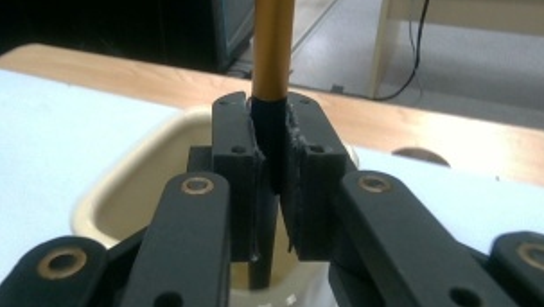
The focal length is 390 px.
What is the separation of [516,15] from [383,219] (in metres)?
1.501

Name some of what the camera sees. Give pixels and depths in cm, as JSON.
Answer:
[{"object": "slim stick", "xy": [273, 4], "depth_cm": 8.8}]

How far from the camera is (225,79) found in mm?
446

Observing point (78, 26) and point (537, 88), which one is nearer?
point (78, 26)

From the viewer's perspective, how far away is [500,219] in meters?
0.260

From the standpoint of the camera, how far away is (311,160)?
0.265 feet

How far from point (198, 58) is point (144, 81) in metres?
1.162

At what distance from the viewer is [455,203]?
0.271 m

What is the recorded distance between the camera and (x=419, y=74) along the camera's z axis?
71.28 inches

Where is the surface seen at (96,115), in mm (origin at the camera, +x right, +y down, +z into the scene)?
(-169, -36, 358)

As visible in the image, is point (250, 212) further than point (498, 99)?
No

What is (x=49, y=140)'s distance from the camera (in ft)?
1.078

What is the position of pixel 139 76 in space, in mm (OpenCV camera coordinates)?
(-161, -93, 456)

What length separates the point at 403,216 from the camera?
0.068 metres

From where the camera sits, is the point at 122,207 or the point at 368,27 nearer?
the point at 122,207

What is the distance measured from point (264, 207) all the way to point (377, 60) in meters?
1.598

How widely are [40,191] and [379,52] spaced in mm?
1482

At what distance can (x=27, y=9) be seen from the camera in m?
1.240
